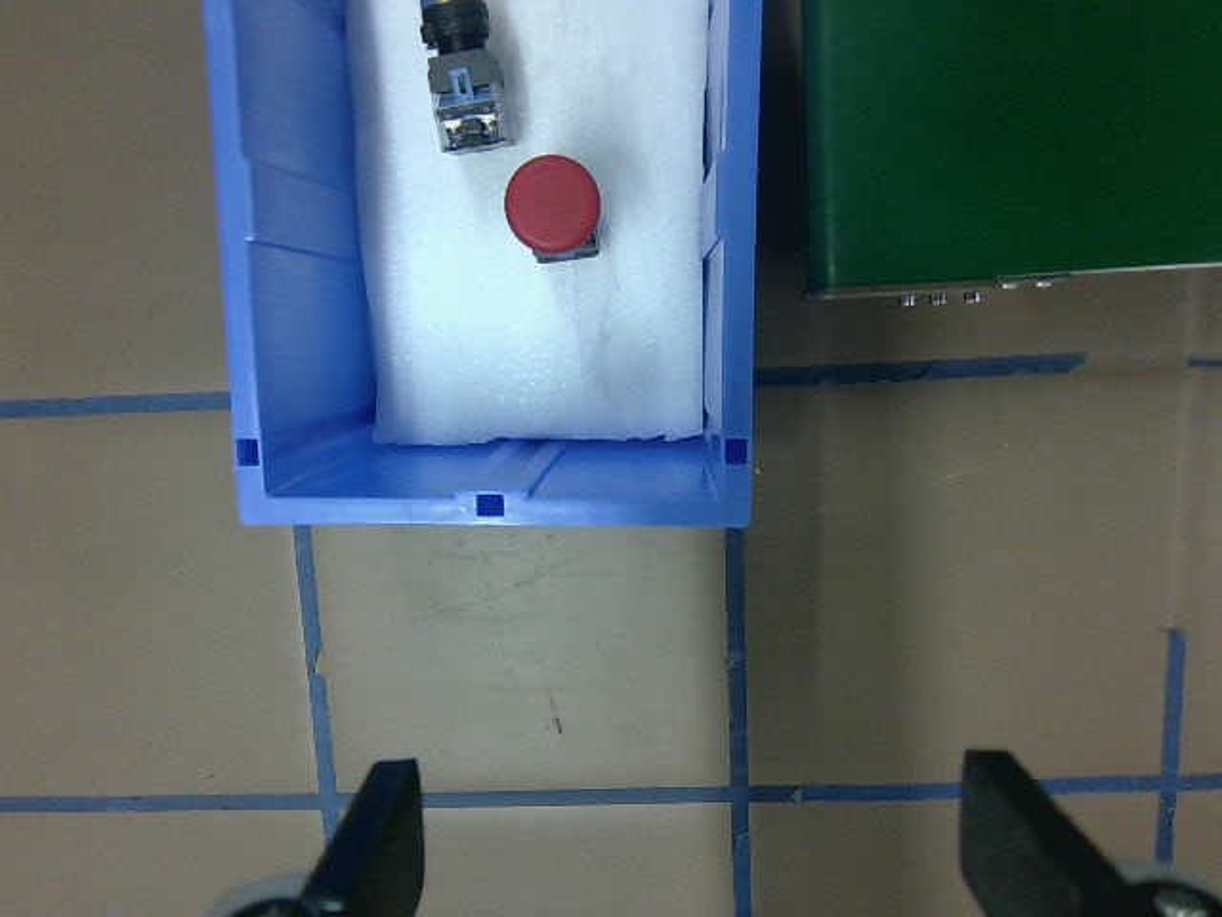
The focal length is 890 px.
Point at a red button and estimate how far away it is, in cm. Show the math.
Location: (554, 205)
Opposite edges: (552, 155), (552, 253)
Span in pixels = 253 − 155 = 98 px
Actual span ≈ 3.8 cm
Distance from the camera = focal length × actual span ÷ span in pixels = 890 × 3.8 ÷ 98 = 34.5 cm
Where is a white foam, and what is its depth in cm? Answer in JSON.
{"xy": [499, 344], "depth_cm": 43.9}
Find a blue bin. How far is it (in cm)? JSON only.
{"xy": [312, 467], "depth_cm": 38.7}
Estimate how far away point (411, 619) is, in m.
0.50
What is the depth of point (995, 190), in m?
0.38
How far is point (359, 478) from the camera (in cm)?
38.6
